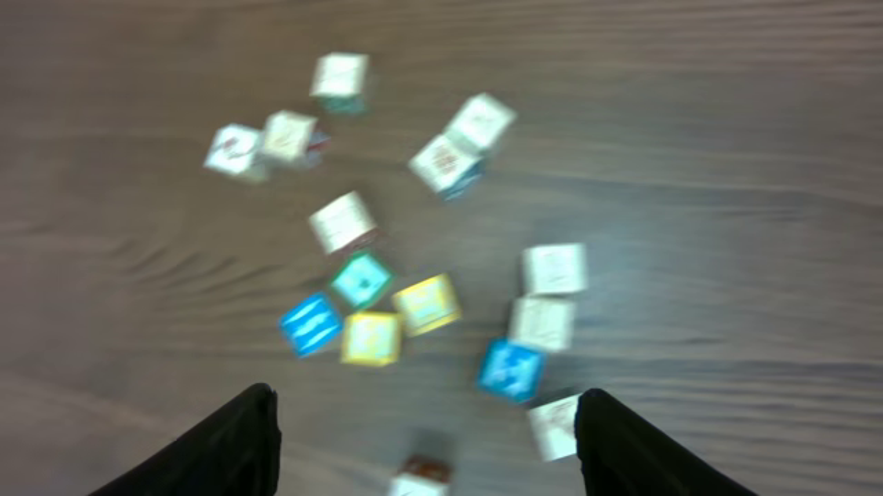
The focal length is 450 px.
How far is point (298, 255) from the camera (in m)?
0.333
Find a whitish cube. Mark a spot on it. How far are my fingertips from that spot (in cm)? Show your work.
Where the fingertips would meet: pixel (436, 410), depth ≈ 9.5 cm
Whitish cube: pixel (231, 160), depth ≈ 32.1 cm
Forward = object depth - fingertip depth = 32.1 - 9.5 = 22.6 cm
Right of the fingertips ≈ -14.8 cm
Down from the fingertips ≈ -9.7 cm
Distance = √(forward² + right² + down²) = √(22.6² + (-14.8)² + (-9.7)²) = 28.7 cm
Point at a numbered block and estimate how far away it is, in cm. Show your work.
Location: (424, 302)
Opposite edges: (403, 316), (453, 295)
Span in the image = √((453 - 403)² + (316 - 295)²) = 54 px
Actual span ≈ 3.4 cm
Depth = focal length · actual span / span in the image = 450 · 3.4 / 54 = 28.3 cm
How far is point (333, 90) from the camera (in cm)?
31.6
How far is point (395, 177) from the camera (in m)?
0.331
